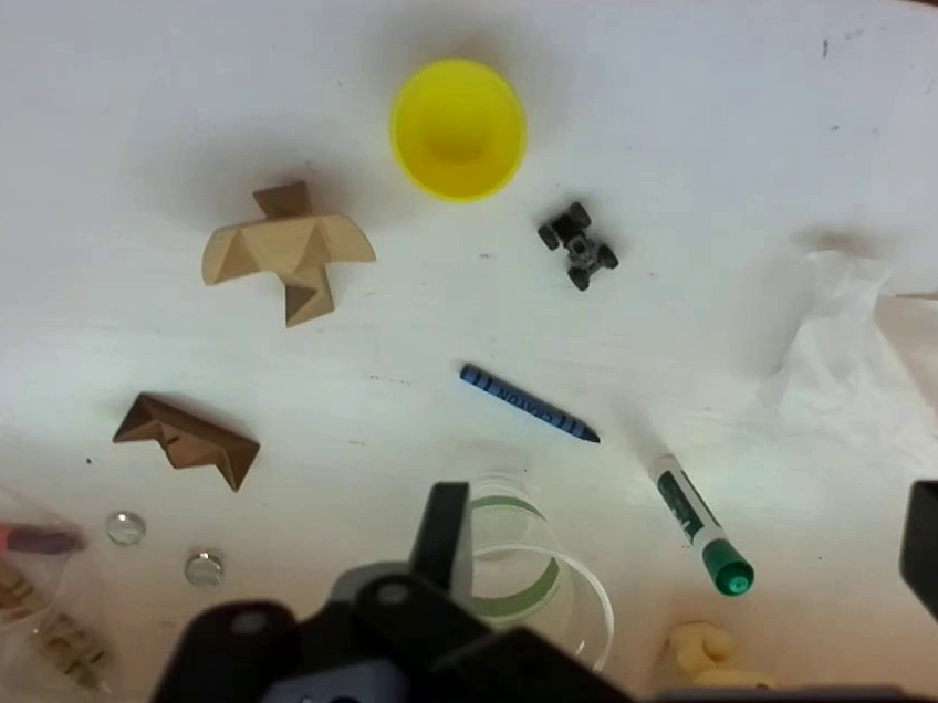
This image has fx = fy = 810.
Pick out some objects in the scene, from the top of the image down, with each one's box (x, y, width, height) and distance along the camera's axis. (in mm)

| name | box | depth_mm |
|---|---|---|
| yellow cup | [389, 59, 136, 143] | 377 |
| brown geometric block | [202, 182, 173, 145] | 349 |
| blue crayon | [460, 364, 141, 79] | 418 |
| brown geometric block | [113, 394, 147, 98] | 399 |
| green marker | [649, 454, 105, 143] | 350 |
| clear plastic cup | [471, 475, 143, 196] | 470 |
| yellow toy figure | [668, 622, 106, 67] | 486 |

